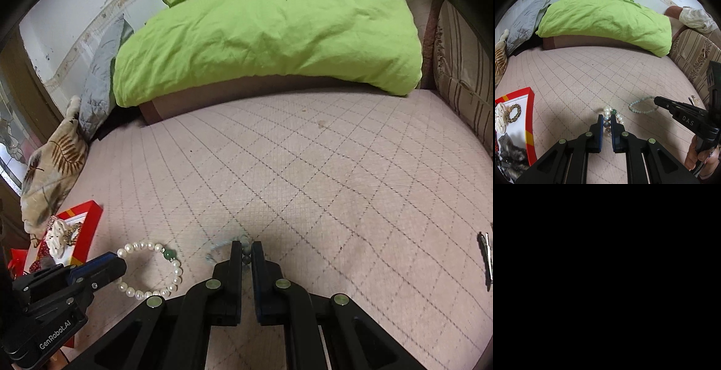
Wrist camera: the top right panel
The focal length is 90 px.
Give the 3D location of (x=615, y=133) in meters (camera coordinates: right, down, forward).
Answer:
(0.008, 0.038, 0.080)

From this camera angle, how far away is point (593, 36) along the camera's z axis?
34.5 cm

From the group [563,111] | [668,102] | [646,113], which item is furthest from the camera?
[646,113]

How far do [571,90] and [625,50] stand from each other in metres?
0.331

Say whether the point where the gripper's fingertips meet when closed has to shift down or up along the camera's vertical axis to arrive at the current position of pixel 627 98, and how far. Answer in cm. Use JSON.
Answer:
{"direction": "up", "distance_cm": 2.6}

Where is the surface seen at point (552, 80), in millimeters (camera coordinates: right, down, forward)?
(-158, -42, 213)

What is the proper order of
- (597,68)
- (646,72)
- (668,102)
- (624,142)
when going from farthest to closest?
1. (646,72)
2. (597,68)
3. (668,102)
4. (624,142)

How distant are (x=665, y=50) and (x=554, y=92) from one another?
547mm

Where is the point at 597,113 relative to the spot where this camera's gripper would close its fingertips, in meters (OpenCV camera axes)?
(-0.020, 0.004, 0.050)

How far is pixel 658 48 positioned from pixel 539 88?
1.804 ft

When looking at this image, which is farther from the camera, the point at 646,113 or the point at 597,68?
the point at 597,68

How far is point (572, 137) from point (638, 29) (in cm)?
44.1

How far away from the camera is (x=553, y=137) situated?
0.432 ft

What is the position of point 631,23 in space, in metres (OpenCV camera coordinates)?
(0.101, -0.305, 0.266)

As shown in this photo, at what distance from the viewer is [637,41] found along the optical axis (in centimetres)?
33.5

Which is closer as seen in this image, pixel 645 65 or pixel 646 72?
pixel 646 72

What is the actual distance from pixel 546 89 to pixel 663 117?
0.323 meters

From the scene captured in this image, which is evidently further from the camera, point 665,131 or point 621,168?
point 665,131

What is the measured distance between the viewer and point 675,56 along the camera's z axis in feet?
1.413

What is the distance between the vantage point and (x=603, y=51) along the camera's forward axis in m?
0.346

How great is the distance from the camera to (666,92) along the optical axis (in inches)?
9.79

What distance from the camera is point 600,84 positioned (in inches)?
9.03

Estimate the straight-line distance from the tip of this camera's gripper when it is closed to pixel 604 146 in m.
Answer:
0.061

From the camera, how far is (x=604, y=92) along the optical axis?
0.706 feet

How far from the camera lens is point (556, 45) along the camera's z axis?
0.355m

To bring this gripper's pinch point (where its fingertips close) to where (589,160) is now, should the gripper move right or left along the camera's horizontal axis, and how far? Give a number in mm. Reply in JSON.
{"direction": "left", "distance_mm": 31}

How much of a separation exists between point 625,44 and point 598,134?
452mm
